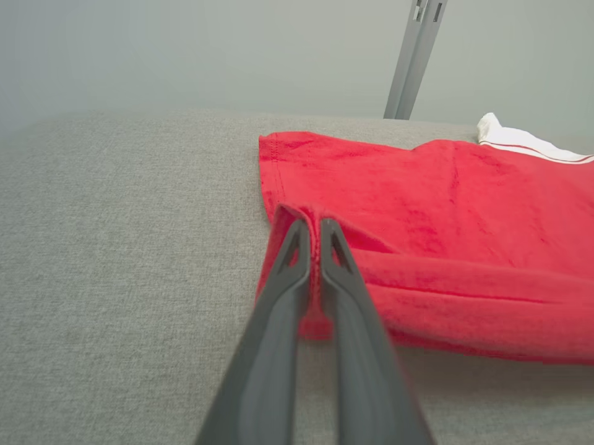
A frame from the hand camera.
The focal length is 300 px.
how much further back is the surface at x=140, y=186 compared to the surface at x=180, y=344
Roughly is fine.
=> That's about 9 cm.
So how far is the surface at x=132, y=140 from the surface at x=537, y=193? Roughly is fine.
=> That's roughly 41 cm.
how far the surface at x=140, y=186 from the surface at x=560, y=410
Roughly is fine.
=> Around 32 cm, point to point.
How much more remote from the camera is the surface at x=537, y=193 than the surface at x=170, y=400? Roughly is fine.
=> My estimate is 13 cm.
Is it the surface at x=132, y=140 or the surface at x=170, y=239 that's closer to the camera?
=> The surface at x=170, y=239 is nearer.
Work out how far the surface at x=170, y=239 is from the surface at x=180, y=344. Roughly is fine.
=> Around 8 cm.
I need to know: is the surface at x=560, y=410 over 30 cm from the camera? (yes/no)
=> No.
